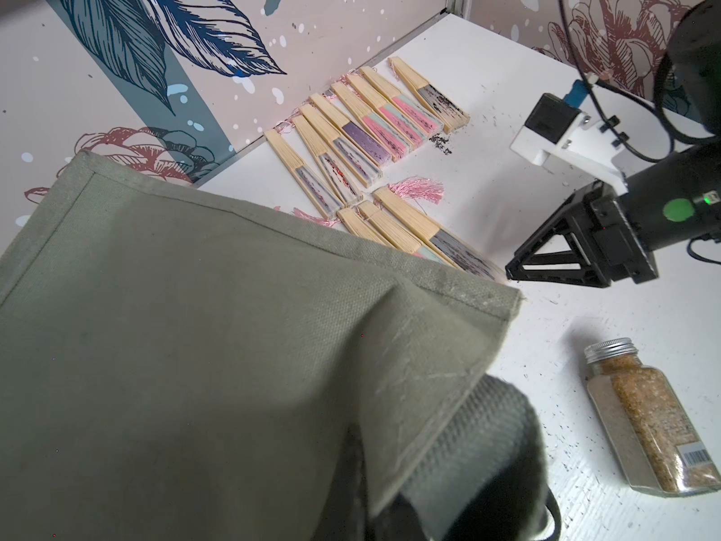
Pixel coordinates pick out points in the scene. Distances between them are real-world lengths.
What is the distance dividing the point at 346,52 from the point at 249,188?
0.32m

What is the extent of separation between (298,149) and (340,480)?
0.49m

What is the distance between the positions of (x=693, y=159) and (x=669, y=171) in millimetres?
13

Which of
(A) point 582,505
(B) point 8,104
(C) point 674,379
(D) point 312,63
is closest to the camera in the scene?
(A) point 582,505

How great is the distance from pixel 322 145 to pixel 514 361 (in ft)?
1.29

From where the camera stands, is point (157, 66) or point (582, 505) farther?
point (157, 66)

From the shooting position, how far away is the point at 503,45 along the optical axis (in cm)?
56.4

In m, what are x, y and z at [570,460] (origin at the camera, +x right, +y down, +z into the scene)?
(0.200, 0.168, 0.287)

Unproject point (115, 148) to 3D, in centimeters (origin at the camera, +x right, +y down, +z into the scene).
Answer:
(-33.7, -15.8, 42.0)

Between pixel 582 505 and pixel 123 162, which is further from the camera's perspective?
pixel 123 162

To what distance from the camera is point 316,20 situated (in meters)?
0.50

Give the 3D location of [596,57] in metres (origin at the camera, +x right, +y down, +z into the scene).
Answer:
(0.428, -0.362, 0.534)

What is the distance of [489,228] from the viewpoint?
1.314ft

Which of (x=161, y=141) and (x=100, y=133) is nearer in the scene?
(x=100, y=133)

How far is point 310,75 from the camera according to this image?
0.55m

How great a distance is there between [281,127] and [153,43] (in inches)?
7.51

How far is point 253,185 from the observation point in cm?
47.2

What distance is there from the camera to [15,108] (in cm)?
33.6

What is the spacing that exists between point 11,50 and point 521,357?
0.61 metres

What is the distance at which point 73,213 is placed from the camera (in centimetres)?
18.3

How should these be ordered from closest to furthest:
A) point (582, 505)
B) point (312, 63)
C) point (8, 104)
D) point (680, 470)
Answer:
1. point (680, 470)
2. point (582, 505)
3. point (8, 104)
4. point (312, 63)

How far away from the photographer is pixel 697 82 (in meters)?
0.16

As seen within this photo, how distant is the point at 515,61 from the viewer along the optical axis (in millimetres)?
540
